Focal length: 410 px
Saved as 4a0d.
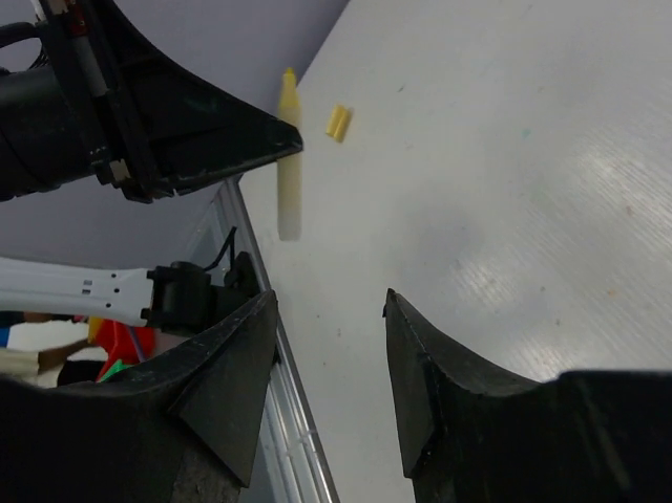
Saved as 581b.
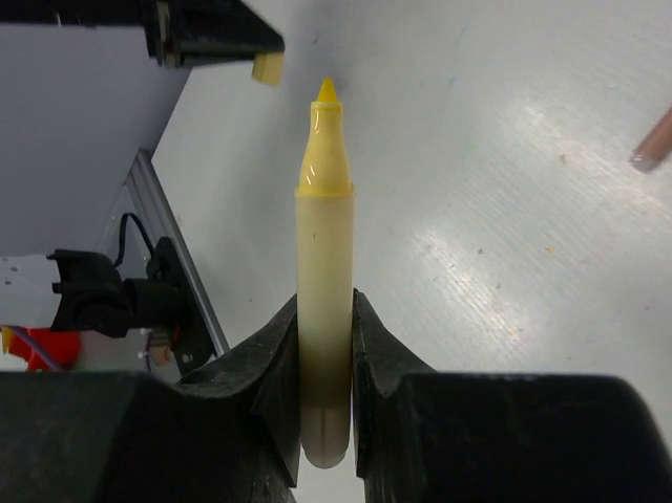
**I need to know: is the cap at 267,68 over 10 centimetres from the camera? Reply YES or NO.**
YES

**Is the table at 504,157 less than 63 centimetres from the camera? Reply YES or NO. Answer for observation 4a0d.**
YES

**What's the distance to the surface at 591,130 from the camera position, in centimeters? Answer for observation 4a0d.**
29.6 centimetres

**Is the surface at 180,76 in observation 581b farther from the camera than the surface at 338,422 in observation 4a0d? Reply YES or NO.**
YES

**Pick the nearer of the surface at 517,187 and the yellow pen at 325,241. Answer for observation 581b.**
the yellow pen at 325,241

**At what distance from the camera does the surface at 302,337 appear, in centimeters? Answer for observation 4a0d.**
50.2 centimetres

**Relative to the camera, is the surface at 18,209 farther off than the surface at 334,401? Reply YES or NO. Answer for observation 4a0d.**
YES

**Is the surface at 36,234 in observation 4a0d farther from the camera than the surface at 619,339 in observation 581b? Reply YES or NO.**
YES

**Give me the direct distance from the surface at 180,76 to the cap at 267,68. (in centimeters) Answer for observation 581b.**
36.9 centimetres

